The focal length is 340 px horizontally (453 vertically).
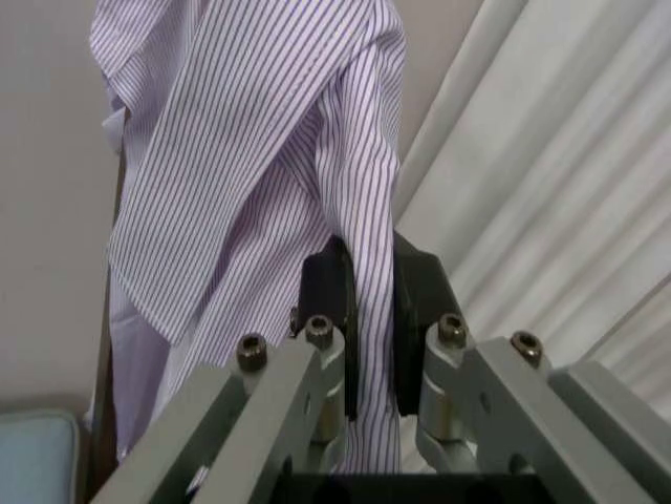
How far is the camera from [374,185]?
11.3 cm

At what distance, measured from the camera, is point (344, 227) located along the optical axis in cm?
11.6

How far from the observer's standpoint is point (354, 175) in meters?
0.12

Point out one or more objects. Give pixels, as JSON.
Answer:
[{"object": "shirt", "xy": [263, 158]}]

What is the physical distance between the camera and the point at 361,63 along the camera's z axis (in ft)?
0.40

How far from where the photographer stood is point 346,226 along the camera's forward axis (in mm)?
115

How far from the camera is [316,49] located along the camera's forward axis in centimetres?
12.2

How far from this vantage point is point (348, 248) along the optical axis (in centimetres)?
11.5

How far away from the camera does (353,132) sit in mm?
117
